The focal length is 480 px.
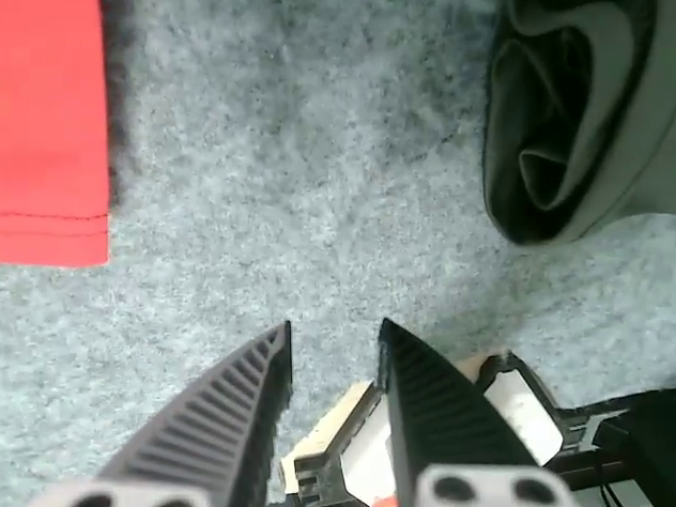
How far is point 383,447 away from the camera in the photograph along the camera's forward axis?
0.732 ft

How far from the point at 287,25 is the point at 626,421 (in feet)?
0.850

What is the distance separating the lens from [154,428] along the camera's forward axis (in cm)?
8.8

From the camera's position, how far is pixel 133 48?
12.7 centimetres

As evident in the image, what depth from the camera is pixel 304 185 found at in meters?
0.155

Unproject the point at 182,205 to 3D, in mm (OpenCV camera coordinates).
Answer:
(-49, -15, 153)

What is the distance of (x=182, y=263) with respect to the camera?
165 millimetres

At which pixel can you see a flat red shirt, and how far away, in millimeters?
(49, 125), 107 millimeters

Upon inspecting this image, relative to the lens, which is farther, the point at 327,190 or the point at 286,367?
the point at 327,190

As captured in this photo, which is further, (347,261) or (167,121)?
(347,261)

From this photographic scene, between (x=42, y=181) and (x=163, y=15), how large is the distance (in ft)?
0.169

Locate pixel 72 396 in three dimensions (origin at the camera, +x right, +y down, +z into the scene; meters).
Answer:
(-0.105, 0.056, 0.191)

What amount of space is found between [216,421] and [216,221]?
8.2cm

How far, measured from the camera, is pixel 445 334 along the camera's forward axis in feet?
0.652

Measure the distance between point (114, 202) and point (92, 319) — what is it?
0.049m

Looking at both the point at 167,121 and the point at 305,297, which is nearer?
the point at 167,121

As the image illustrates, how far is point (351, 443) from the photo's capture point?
0.232m

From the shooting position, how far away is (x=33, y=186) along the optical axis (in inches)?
4.61
